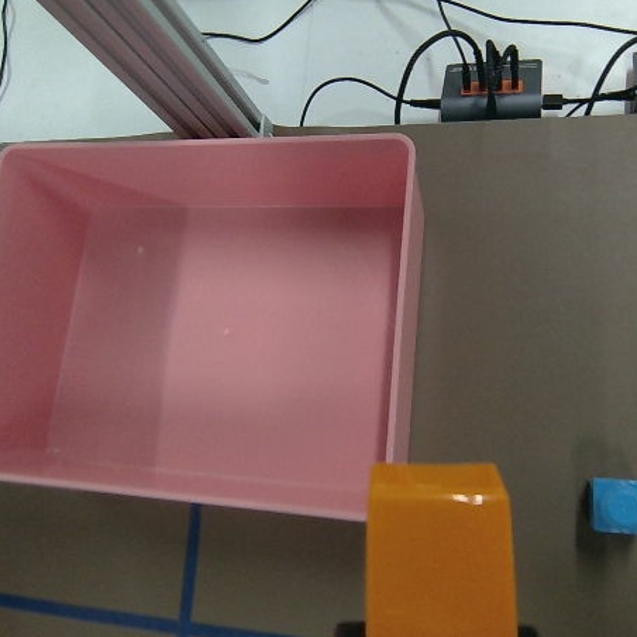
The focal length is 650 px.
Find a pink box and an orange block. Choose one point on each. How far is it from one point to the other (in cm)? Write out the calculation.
Pink box: at (189, 327), depth ≈ 53.3 cm
Orange block: at (440, 539), depth ≈ 14.2 cm
Gap across the image ≈ 17.4 cm
Depth gap = 53.3 − 14.2 = 39.1 cm
Total distance = √(gap across the image² + depth gap²) = √(17.4² + 39.1²) = 42.8 cm
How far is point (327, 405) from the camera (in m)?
0.492
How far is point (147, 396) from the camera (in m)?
0.526
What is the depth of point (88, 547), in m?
0.508
